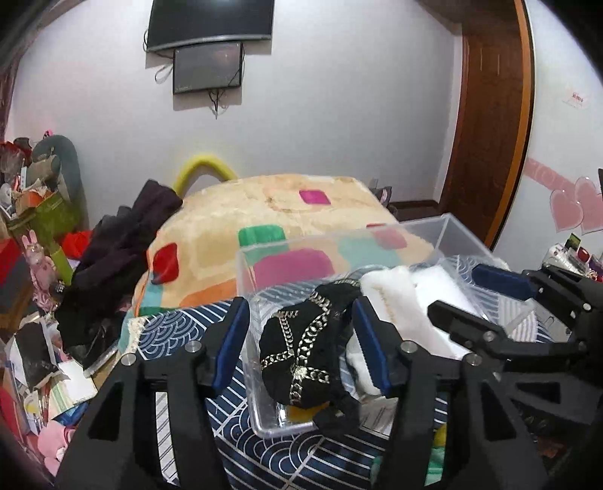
Question: Range to the point at (426, 215) (meters)?
Answer: 1.987

Question: So how far away from us is the blue wave-patterned bedcover near (177, 328) in this picture (meters)?
Answer: 0.212

